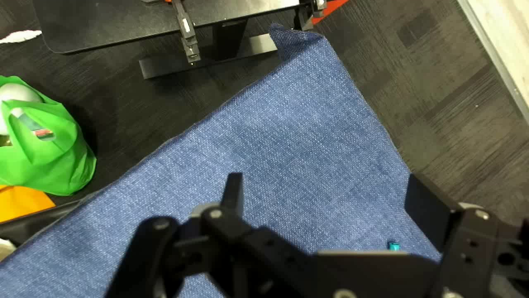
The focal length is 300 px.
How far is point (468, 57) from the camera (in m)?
1.377
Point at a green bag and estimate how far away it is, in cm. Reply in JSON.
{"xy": [45, 152], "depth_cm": 85.8}
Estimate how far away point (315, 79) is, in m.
0.514
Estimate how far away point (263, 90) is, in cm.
50.0
